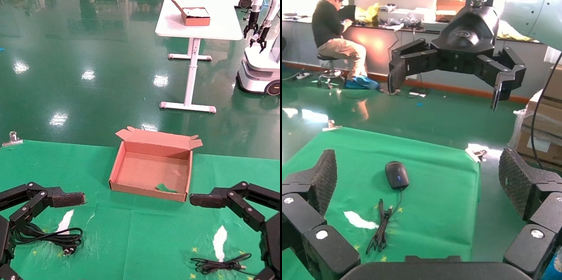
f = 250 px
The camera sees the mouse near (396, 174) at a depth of 0.71m.
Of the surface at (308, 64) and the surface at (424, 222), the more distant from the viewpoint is the surface at (308, 64).
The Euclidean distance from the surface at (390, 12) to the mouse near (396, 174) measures 3.35m.
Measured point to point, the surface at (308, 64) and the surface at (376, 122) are 2.03m apart.
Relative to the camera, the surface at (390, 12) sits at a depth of 3.47m.
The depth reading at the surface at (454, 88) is 3.48m.
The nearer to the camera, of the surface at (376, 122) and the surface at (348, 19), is the surface at (376, 122).
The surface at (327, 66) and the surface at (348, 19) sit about 0.75m from each other.
